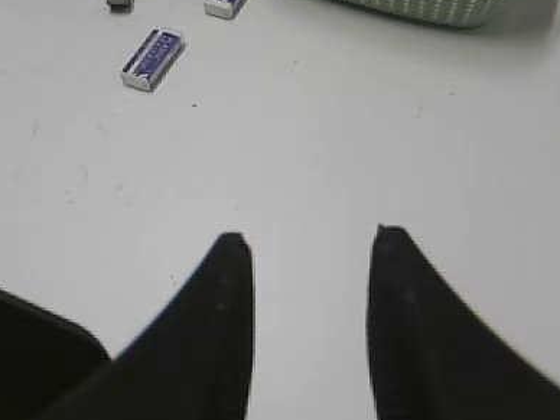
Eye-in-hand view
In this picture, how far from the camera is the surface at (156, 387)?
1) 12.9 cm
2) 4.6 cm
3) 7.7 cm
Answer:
3
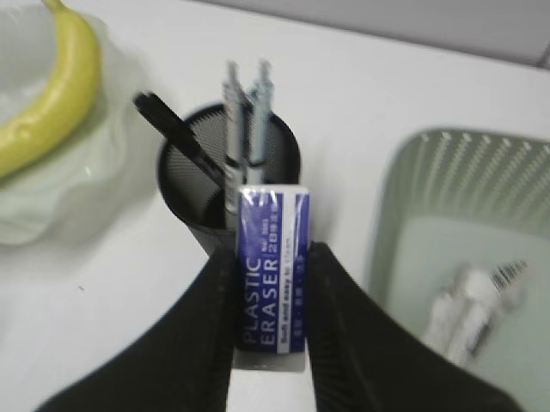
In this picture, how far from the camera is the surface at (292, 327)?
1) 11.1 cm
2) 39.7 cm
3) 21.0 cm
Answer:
1
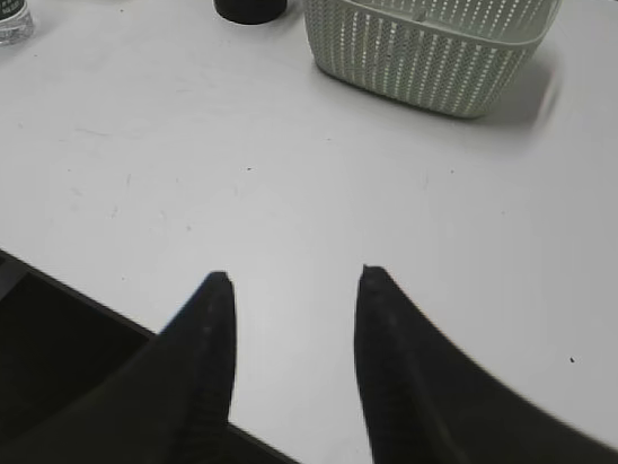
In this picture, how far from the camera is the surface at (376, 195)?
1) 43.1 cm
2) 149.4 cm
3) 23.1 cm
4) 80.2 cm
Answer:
1
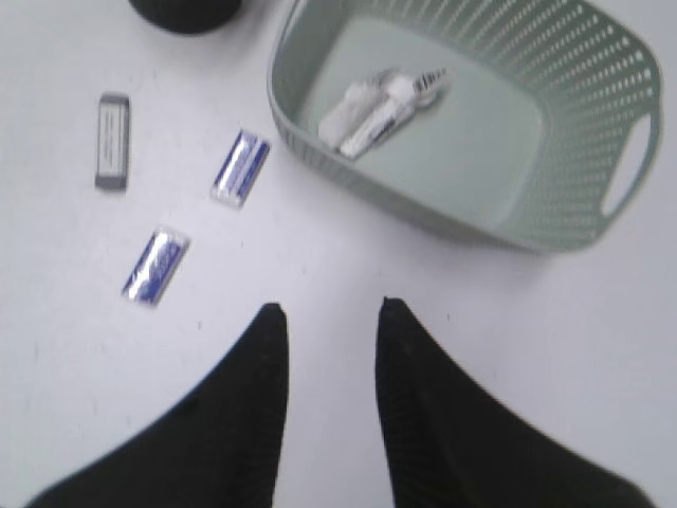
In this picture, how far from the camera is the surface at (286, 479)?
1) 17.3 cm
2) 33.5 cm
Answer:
2
